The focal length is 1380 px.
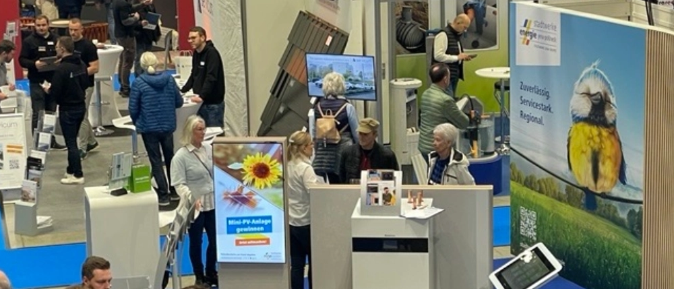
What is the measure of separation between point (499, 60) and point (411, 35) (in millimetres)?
1272

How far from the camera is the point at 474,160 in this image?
11.6m

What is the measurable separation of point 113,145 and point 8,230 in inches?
118

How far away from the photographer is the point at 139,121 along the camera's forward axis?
10994 mm

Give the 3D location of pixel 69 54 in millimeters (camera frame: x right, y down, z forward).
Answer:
(-2304, -773, 11848)

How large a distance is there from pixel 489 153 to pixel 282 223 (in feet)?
15.7

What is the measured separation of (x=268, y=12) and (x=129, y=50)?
325 centimetres

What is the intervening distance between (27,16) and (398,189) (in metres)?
13.6

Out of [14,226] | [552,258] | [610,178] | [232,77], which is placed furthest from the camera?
[232,77]

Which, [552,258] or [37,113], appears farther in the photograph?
[37,113]

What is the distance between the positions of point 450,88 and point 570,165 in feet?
11.5

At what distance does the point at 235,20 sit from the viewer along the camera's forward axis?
43.0 ft

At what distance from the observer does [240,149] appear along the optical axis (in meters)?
7.92

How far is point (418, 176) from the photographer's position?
962 centimetres

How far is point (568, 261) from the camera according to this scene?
9303 millimetres

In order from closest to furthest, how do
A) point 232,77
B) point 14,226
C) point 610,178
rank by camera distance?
point 610,178, point 14,226, point 232,77

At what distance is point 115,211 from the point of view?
8.57 meters

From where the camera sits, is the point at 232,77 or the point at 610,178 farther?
the point at 232,77

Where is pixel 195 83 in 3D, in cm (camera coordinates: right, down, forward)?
(-124, -53, 1211)

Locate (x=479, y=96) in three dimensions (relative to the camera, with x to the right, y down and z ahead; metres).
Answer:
(1.48, -0.50, 14.28)

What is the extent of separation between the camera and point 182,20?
18.4 meters

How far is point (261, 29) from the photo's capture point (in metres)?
12.9
